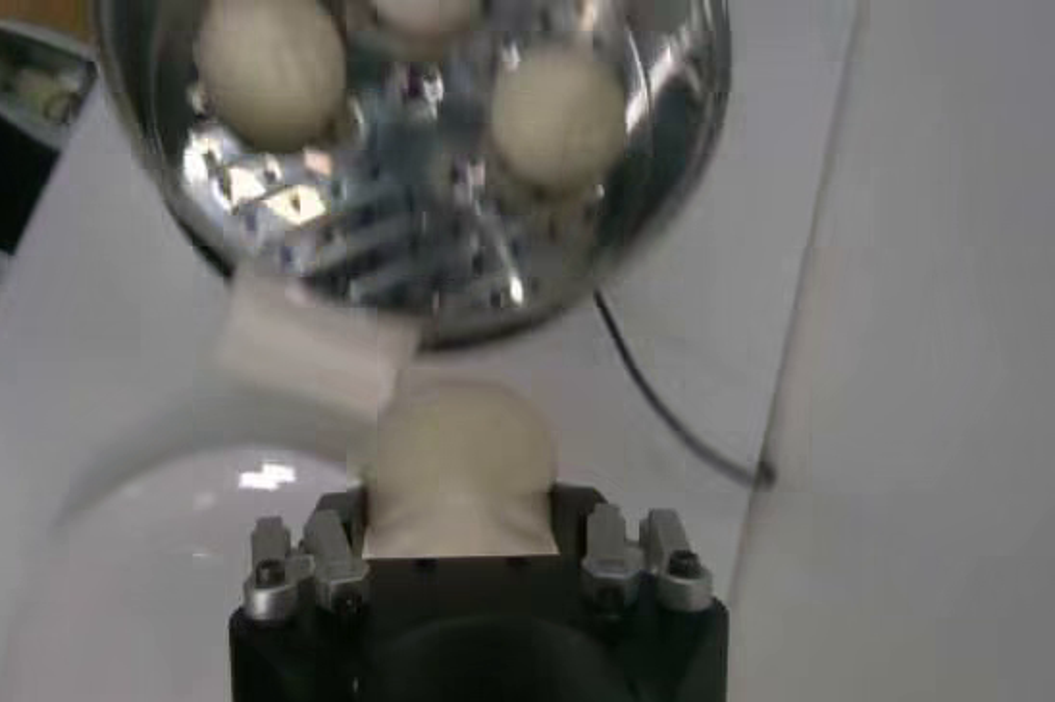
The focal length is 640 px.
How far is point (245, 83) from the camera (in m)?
0.31
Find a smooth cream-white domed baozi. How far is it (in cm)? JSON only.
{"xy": [270, 47], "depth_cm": 30.5}
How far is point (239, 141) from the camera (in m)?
0.34
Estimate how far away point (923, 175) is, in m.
0.51
